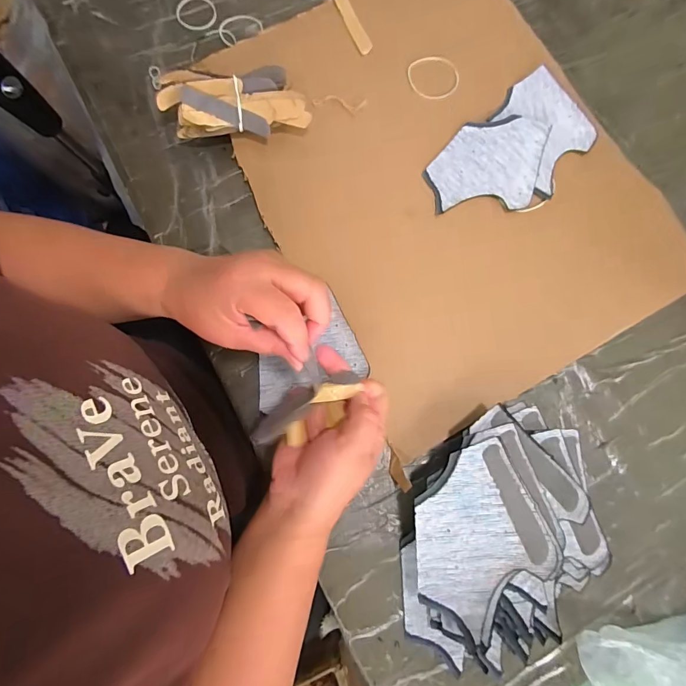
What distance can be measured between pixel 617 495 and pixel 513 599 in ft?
0.472

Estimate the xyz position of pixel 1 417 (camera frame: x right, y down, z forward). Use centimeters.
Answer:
(-17.2, 3.7, 19.6)

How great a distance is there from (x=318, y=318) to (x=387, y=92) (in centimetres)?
30.9

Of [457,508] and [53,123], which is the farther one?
[53,123]

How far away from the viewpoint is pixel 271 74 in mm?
380

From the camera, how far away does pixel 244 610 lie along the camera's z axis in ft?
0.904

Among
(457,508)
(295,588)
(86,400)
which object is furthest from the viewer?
(457,508)

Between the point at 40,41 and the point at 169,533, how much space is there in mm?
798

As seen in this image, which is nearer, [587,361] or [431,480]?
[431,480]

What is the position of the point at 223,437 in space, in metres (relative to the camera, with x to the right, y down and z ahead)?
(-0.116, 0.091, 0.380)

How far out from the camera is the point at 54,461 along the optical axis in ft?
0.680

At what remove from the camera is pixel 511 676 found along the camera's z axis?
32.9 centimetres

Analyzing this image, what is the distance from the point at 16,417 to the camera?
20.1 cm

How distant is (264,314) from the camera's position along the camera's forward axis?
25.8 centimetres

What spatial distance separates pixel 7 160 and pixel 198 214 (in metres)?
0.754

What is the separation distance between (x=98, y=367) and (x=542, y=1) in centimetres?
62.1

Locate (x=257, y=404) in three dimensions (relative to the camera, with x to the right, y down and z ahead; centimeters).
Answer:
(-8.2, 5.8, 37.4)

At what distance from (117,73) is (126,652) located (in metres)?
0.536

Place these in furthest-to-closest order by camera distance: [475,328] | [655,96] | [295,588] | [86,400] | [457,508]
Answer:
[655,96] → [475,328] → [457,508] → [295,588] → [86,400]

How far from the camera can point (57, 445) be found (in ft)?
0.695

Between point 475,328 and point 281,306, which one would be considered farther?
point 475,328

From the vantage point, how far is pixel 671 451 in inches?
14.46

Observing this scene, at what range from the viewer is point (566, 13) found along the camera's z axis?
46.3 cm
